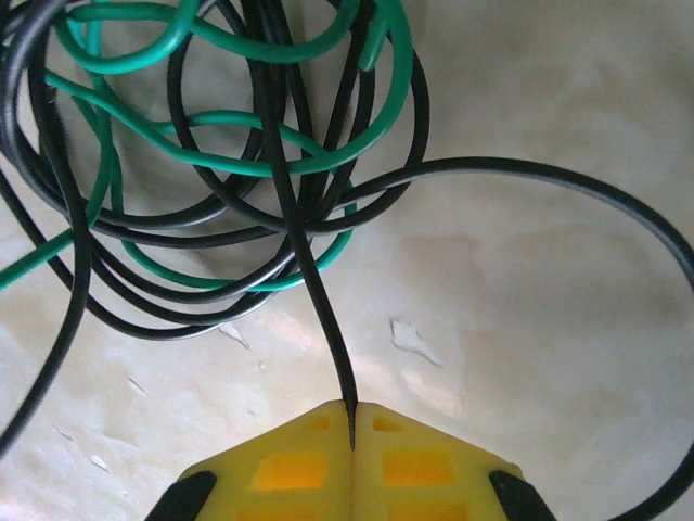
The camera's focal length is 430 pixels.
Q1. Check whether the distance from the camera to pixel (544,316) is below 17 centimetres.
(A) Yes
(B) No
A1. (A)

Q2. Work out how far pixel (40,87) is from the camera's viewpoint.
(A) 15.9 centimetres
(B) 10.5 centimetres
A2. (B)

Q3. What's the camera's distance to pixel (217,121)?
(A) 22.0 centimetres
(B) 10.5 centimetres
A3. (B)

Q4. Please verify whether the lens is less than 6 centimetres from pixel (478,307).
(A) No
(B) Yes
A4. (A)

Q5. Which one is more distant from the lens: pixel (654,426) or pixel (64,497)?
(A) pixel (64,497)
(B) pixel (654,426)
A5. (A)

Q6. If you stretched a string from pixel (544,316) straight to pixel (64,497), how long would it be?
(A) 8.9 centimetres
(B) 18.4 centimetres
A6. (B)

